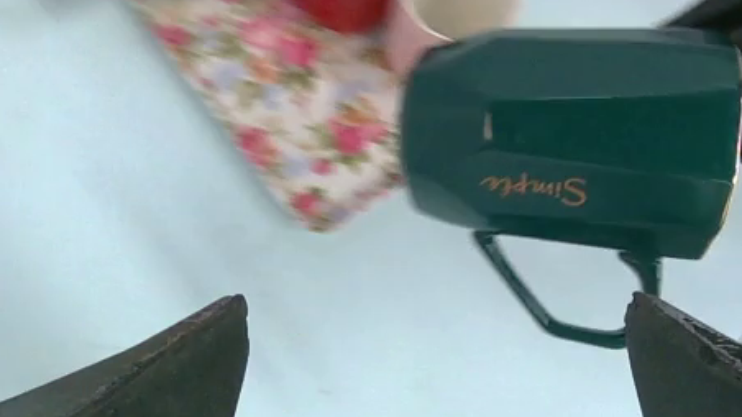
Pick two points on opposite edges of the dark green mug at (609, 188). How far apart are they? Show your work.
Actual size ~ 11.1 cm
Edges: (410, 190), (735, 187)
Apparent size = sqrt((735 - 410)**2 + (190 - 187)**2) = 325 px
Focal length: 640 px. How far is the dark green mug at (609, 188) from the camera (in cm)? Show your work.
Depth = focal length * actual size / apparent size = 640 * 11.1 / 325 = 21.9 cm
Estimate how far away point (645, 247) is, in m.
0.222
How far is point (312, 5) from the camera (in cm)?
48.4
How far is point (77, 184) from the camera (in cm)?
45.5
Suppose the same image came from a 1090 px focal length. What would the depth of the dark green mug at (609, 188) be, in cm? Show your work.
Depth = focal length * actual size / apparent size = 1090 * 11.1 / 325 = 37.2 cm
